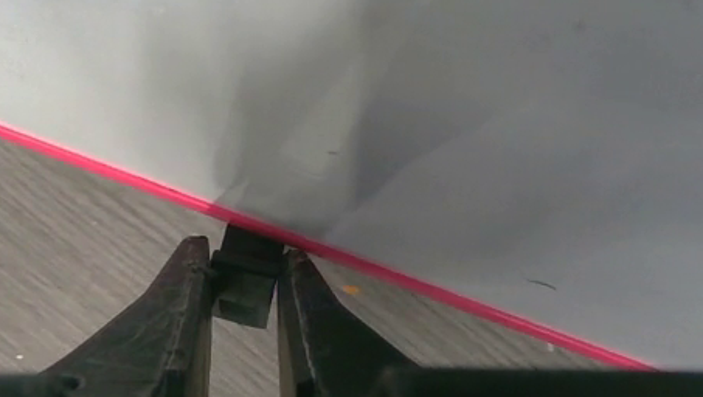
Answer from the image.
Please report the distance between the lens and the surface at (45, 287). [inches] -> 7.2 inches
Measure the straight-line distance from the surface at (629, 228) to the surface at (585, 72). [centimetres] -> 3.7 centimetres
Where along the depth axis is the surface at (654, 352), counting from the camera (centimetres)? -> 16.8 centimetres
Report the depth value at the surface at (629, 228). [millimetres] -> 154 millimetres
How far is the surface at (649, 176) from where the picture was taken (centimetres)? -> 14.8 centimetres
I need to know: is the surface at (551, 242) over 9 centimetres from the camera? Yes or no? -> yes
